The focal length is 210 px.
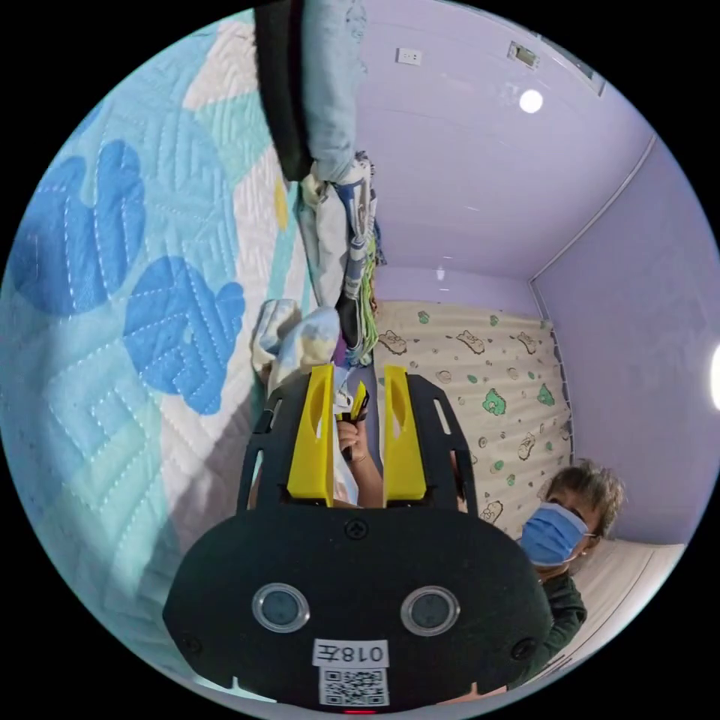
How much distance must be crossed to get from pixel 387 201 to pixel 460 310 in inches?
49.19

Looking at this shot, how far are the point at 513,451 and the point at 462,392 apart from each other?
0.859 metres

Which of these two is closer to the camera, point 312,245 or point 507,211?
point 312,245

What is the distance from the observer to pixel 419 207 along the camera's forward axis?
1411 mm

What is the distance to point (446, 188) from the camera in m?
1.199

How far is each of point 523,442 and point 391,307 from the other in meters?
1.905

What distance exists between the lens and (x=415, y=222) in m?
1.571

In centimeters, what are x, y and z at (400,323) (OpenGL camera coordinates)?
(35.1, 39.6, -190.6)

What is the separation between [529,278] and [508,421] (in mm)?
1992

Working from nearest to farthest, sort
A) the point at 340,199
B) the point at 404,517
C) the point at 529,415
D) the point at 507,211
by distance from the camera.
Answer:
the point at 404,517
the point at 340,199
the point at 507,211
the point at 529,415

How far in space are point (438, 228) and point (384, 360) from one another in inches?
52.20

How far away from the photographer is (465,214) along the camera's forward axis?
1.425 m

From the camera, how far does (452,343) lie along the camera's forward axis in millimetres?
1871

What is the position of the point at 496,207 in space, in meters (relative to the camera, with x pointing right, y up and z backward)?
(1.162, 1.370, -1.281)

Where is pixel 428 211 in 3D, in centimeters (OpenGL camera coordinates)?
(56.0, 130.5, -144.2)

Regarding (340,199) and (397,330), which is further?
(397,330)

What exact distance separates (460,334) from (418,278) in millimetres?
776

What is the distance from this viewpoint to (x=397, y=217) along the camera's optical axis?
5.016ft

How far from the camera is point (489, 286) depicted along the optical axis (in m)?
2.190

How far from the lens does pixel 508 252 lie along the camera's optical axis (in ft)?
5.925

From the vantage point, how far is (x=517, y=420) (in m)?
1.726

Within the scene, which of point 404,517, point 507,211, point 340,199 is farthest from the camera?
point 507,211

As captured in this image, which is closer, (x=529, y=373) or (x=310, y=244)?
(x=310, y=244)
